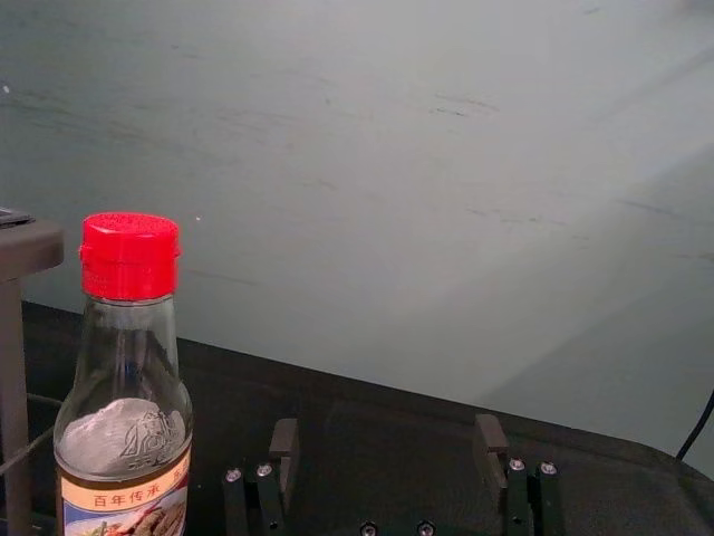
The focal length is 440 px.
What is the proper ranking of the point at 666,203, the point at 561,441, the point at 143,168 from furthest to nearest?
the point at 143,168 → the point at 666,203 → the point at 561,441

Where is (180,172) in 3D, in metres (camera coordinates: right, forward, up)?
(-0.278, 0.691, 0.153)

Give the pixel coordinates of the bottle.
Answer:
(124, 424)

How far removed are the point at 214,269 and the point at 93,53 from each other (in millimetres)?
369

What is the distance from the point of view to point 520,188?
625mm

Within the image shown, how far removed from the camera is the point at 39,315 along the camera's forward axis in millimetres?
626

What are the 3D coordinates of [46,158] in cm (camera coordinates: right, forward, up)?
(-51.1, 71.8, 18.3)

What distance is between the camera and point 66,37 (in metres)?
0.646

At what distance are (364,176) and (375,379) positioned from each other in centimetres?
34.7

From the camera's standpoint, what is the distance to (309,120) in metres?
0.634

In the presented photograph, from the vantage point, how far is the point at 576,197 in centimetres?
61.8

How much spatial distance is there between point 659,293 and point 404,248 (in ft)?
1.259

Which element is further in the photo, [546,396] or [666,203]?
[546,396]

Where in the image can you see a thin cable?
(698, 427)

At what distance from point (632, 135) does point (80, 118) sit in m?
0.811

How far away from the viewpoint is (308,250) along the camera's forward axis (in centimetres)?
70.3

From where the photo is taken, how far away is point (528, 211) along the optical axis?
634mm

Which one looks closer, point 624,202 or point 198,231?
point 624,202

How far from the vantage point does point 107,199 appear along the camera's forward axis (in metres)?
0.726
